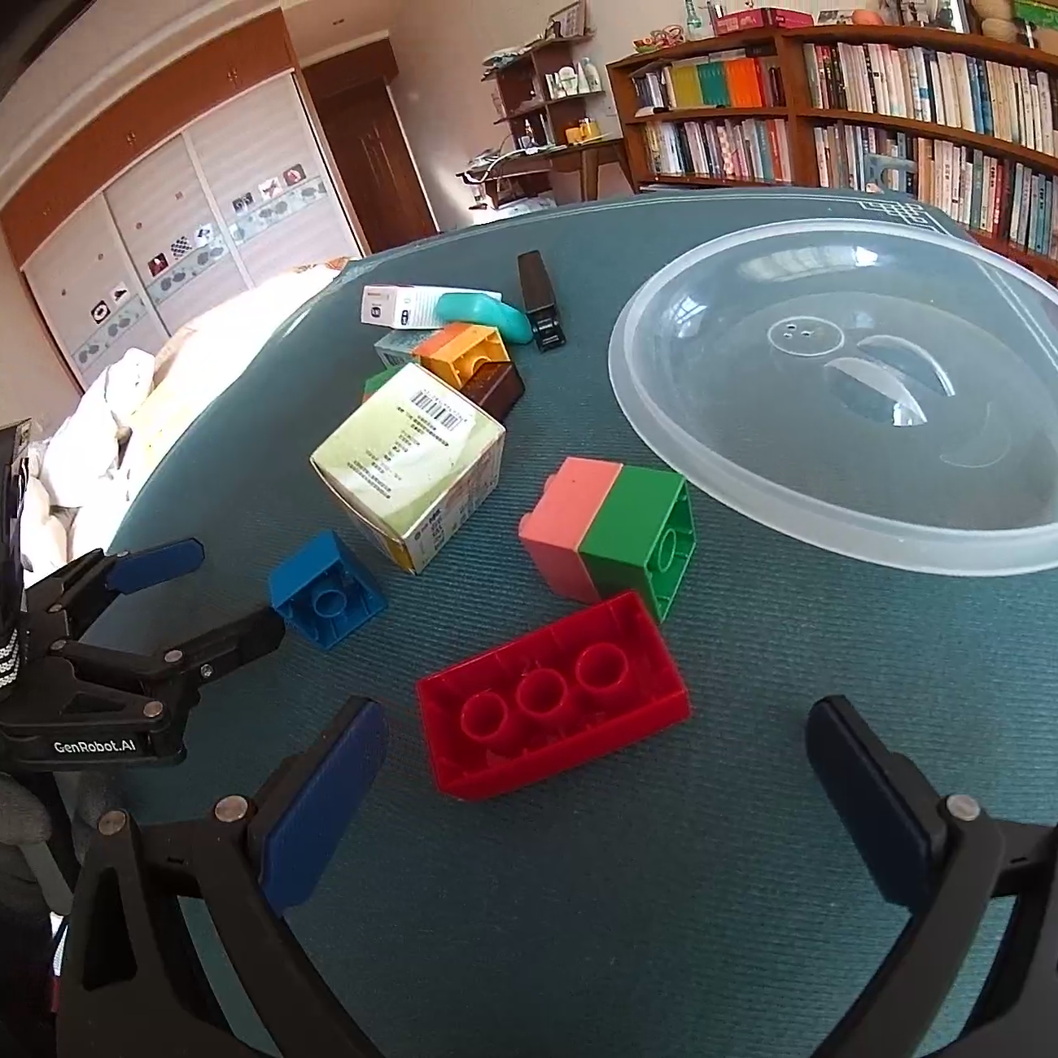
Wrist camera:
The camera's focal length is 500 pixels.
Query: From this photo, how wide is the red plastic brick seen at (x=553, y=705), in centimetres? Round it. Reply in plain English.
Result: Edge to edge, the red plastic brick seen at (x=553, y=705) spans 4 cm.
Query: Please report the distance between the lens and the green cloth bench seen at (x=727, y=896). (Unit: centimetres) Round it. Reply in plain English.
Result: The green cloth bench seen at (x=727, y=896) lies at roughly 9 cm from the camera.
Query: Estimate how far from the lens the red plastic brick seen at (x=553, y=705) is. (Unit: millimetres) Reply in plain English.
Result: The red plastic brick seen at (x=553, y=705) is at a depth of 118 mm.
